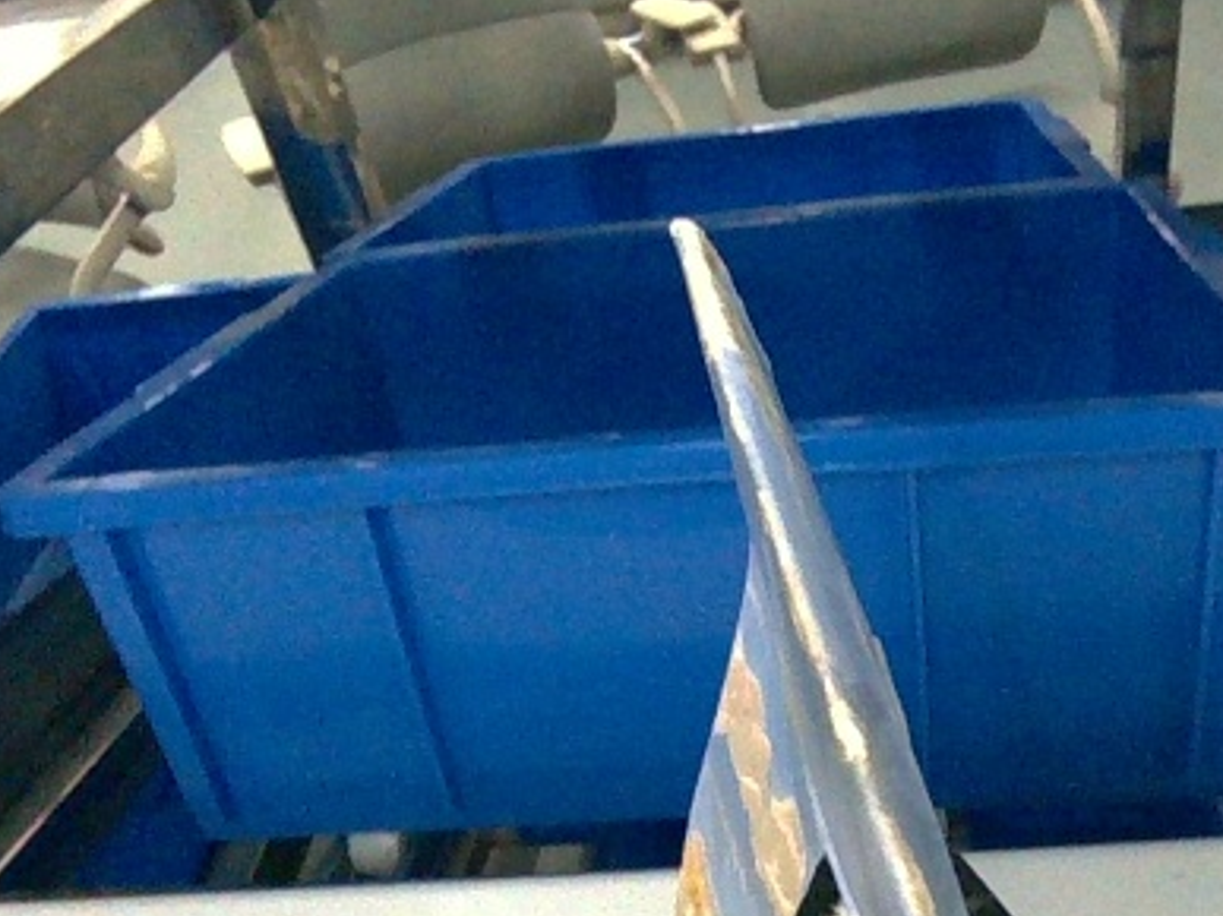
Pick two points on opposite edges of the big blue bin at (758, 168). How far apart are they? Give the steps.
Physical size ≈ 46.6 cm
Edge pixels: (404, 203), (1077, 137)
Size in pixels = √((1077 − 404)² + (203 − 137)²) = 676 px
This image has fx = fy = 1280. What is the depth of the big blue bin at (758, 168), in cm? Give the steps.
Distance = focal length × physical size / size in pixels = 1280 × 46.6 / 676 = 88.2 cm
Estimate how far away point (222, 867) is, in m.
0.566
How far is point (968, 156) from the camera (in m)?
0.970
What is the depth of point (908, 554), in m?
0.438
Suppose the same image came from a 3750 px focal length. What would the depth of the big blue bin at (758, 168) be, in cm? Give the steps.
Distance = focal length × physical size / size in pixels = 3750 × 46.6 / 676 = 258.5 cm
